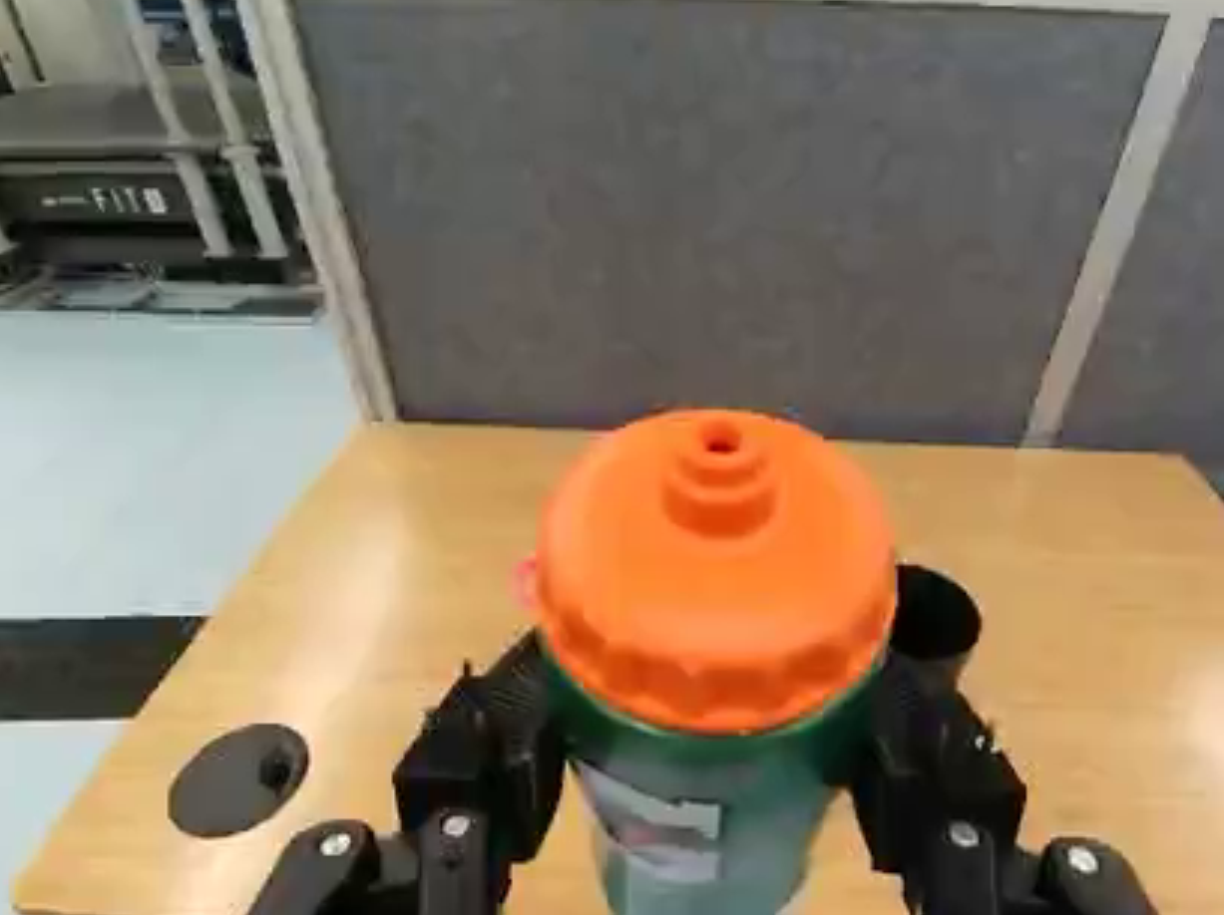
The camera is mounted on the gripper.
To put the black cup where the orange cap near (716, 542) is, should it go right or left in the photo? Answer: Left.
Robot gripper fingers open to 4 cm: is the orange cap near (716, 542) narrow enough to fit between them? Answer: No.
